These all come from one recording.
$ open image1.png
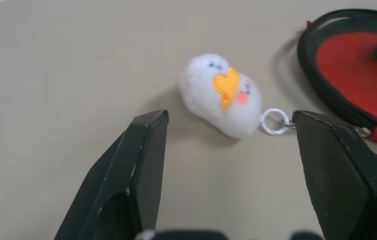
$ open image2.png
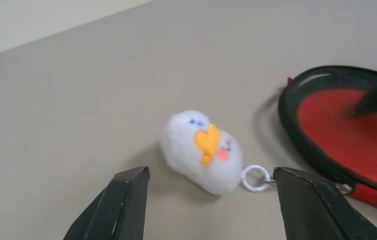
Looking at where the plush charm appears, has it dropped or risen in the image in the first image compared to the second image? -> risen
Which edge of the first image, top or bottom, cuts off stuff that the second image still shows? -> top
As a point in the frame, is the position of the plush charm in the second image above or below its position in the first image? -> below
